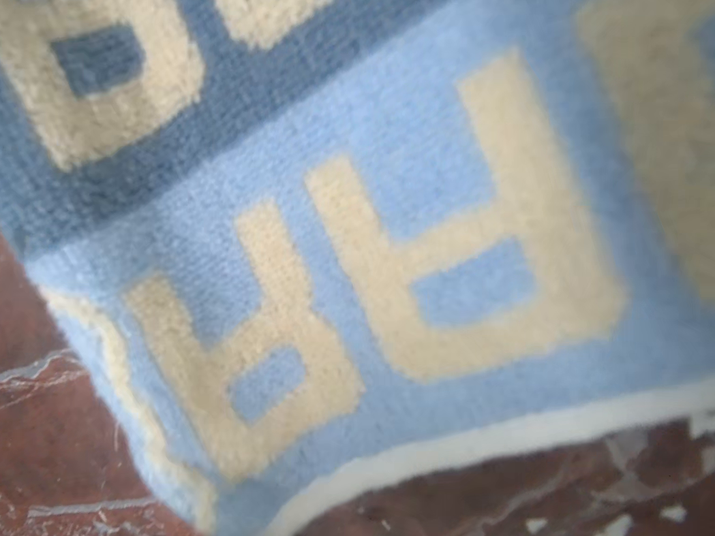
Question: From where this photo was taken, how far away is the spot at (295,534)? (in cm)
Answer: ~9.0 centimeters

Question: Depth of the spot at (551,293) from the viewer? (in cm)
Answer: ~8.2 centimeters

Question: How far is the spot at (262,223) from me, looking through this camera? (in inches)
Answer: ~3.2 inches

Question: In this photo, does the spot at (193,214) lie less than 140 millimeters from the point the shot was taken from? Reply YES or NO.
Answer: YES

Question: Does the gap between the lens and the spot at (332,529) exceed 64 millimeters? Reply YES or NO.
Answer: YES

